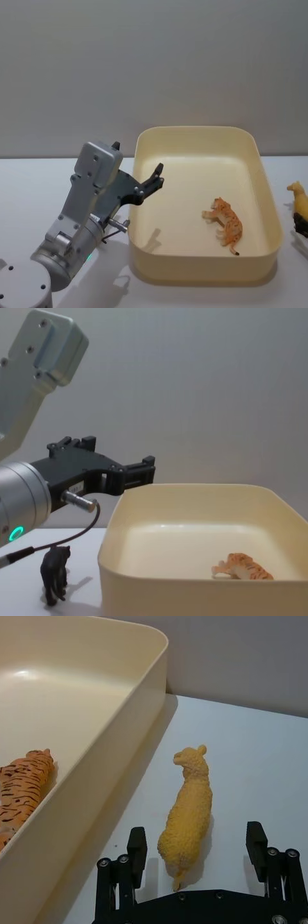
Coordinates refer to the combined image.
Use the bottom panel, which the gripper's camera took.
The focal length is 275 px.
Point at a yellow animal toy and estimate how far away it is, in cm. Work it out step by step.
Pixel: (189, 811)
Edge pixels: (168, 814), (209, 822)
Apparent size = √((209 − 168)² + (822 − 814)²) = 42 px
Real size ≈ 2.7 cm
Depth = focal length × real size / apparent size = 275 × 2.7 / 42 = 17.7 cm
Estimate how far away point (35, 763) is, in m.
0.227
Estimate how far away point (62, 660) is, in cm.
35.2
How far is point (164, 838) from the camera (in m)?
0.166
